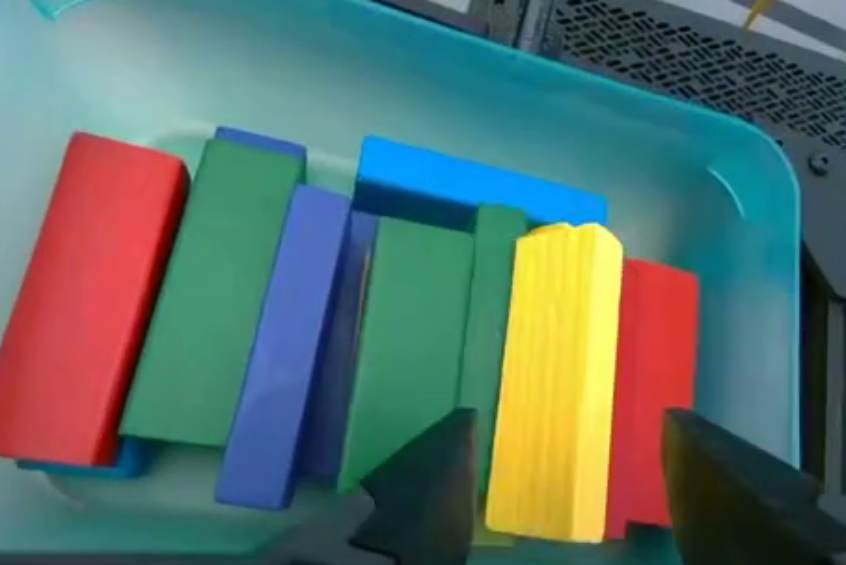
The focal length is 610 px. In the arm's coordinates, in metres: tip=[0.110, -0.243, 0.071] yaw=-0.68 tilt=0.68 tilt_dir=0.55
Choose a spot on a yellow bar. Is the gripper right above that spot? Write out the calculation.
Yellow bar: at (554, 368)
Going straight down, the gripper lands at: (527, 440)
Offset right in the picture ≈ 0.006 m
Offset up in the picture ≈ 0.016 m
Picture right, in the arm's axes = (cos(yaw), sin(yaw)) = (cos(-0.68), sin(-0.68)) = (0.778, -0.629)
Picture up, in the arm's axes = (-sin(yaw), cos(yaw)) = (0.629, 0.778)
Move = offset right * picture right + offset up * picture up = 0.006 * (0.778, -0.629) + 0.016 * (0.629, 0.778) = (0.015, 0.009) m
Goal = tip + move = (0.110, -0.243) + (0.015, 0.009) = (0.125, -0.234) m
Length of the move = sqrt(0.015^2 + 0.009^2) = 0.017 m
Lined up (within 0.02 m)? 0.017 < 0.02, so yes
